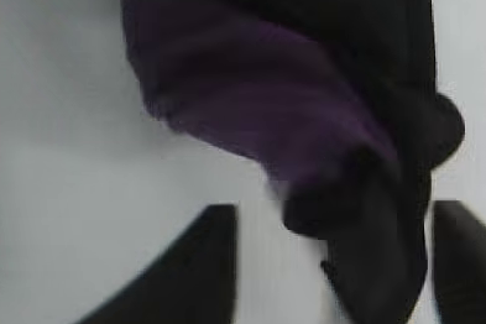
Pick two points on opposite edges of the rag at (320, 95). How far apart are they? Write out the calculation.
Real size: about 9.1 cm
Edge pixels: (174, 131), (435, 68)
Size in the image = sqrt((435 - 174)^2 + (131 - 68)^2) = 268 px
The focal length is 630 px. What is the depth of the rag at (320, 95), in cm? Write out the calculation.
Depth = focal length * real size / size in the image = 630 * 9.1 / 268 = 21.4 cm
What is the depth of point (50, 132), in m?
0.222
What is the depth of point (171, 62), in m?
0.214
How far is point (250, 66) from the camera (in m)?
0.212
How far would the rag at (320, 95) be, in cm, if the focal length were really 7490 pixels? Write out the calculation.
Depth = focal length * real size / size in the image = 7490 * 9.1 / 268 = 254.3 cm
